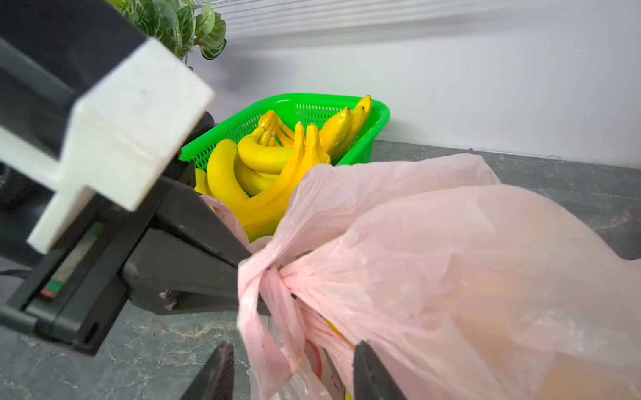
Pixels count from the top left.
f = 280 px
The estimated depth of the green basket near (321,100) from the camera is 50.2 centimeters.
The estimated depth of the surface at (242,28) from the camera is 59.4 centimeters.
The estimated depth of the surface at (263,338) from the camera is 10.3 centimeters.
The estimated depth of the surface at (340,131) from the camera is 38.4 centimeters.
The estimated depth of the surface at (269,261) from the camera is 11.3 centimeters.
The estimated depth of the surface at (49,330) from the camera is 8.3 centimeters.
